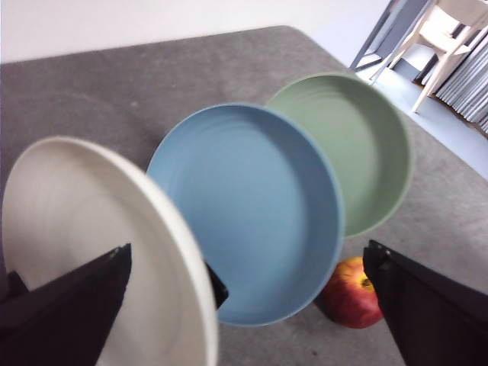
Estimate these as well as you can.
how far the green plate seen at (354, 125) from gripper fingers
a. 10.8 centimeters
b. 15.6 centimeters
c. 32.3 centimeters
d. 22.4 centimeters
c
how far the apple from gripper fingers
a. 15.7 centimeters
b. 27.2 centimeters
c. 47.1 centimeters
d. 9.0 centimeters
b
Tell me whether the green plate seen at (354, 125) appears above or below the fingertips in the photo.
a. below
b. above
b
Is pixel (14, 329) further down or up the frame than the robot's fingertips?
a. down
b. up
a
